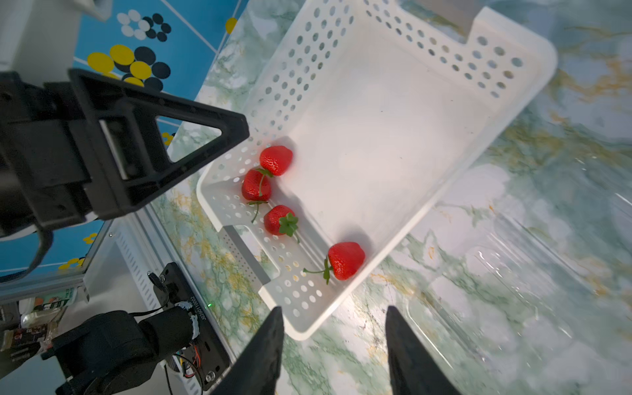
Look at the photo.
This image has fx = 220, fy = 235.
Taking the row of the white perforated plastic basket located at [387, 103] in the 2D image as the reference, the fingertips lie below it.
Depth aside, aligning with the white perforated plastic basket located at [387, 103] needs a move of 70 mm right and 59 mm up.
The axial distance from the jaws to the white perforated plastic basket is 224 mm.
